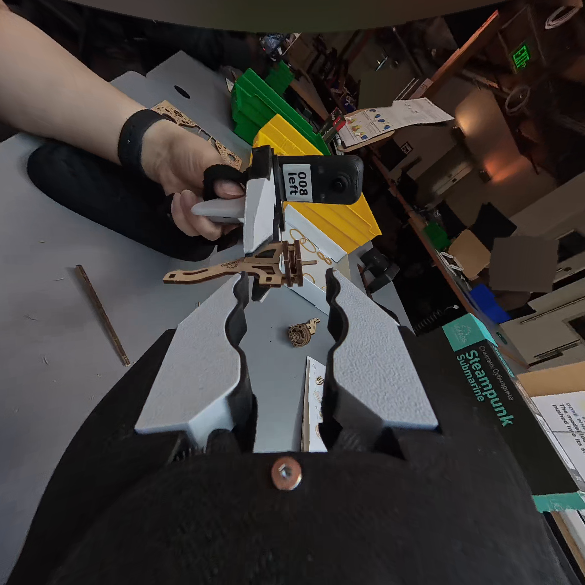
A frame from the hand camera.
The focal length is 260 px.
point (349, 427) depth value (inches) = 3
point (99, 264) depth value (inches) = 9
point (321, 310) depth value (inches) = 17
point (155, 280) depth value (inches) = 10
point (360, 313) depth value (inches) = 4
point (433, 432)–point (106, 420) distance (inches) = 3
